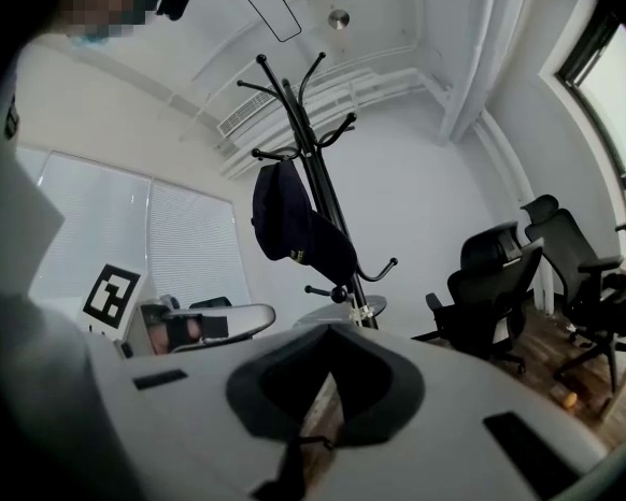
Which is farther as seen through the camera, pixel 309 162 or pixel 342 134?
pixel 342 134

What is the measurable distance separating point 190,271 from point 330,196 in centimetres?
168.8

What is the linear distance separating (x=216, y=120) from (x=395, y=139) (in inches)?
99.11

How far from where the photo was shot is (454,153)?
1229 mm

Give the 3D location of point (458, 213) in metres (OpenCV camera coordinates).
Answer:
(1.447, -0.362, 1.229)

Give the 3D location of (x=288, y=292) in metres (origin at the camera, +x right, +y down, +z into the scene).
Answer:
(-0.300, 0.522, 1.963)

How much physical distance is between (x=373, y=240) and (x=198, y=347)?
1647mm

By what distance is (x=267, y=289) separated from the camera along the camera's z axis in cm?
209.0

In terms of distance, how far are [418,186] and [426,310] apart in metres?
1.272

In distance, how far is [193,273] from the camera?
4.709 feet

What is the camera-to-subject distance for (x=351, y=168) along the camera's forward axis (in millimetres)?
1724

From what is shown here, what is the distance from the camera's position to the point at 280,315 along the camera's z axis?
1.976m

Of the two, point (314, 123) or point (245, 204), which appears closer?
point (314, 123)

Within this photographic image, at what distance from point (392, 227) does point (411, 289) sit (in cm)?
65.7

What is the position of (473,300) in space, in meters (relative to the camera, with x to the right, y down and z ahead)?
(0.716, 0.237, 0.516)

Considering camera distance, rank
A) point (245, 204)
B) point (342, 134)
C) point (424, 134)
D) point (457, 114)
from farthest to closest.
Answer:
point (245, 204)
point (342, 134)
point (424, 134)
point (457, 114)

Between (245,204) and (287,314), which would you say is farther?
(245,204)

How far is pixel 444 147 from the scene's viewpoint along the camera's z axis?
1.275 m

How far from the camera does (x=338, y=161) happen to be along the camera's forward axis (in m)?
1.799

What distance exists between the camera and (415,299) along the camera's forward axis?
138.4 centimetres

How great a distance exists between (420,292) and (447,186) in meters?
1.143

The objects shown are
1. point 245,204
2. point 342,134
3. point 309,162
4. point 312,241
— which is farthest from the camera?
point 245,204

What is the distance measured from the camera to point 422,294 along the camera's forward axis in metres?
1.362
